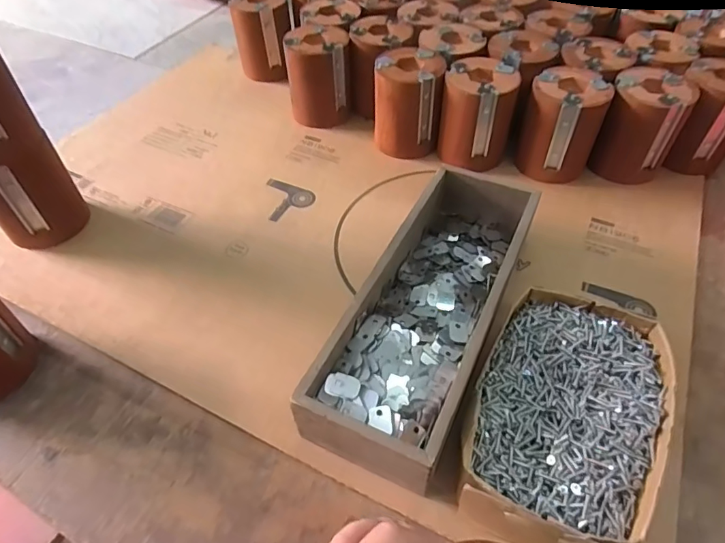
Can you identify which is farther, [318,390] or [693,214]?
[693,214]

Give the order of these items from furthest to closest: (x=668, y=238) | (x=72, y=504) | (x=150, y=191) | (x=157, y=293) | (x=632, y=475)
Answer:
(x=150, y=191)
(x=668, y=238)
(x=157, y=293)
(x=72, y=504)
(x=632, y=475)

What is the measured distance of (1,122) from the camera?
40.2 centimetres

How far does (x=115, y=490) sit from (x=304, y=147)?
1.364 ft

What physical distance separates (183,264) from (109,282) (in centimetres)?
6.9

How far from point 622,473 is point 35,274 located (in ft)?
1.72

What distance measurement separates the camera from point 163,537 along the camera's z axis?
32.8cm

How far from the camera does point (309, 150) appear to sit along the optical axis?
1.946 feet

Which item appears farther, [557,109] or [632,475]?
[557,109]

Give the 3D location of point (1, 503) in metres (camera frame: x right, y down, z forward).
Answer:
(-0.415, 0.267, 0.551)

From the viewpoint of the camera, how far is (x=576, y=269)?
0.46 metres

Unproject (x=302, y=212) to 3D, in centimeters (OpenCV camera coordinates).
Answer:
(-6.6, -6.4, 52.3)

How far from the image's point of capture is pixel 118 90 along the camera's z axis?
2.317 feet

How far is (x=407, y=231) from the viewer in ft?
1.37

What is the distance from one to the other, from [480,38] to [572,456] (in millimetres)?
475

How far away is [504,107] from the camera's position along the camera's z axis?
50.7 cm

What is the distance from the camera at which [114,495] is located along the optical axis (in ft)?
1.14

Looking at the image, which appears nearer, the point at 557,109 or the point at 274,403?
the point at 274,403

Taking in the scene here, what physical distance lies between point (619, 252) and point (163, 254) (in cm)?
45.2

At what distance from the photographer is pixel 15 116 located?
0.41m

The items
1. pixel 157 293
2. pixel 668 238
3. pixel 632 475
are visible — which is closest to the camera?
pixel 632 475

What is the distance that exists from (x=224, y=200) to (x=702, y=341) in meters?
0.48

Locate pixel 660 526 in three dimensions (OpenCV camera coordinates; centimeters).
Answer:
(19.5, 16.7, 31.3)
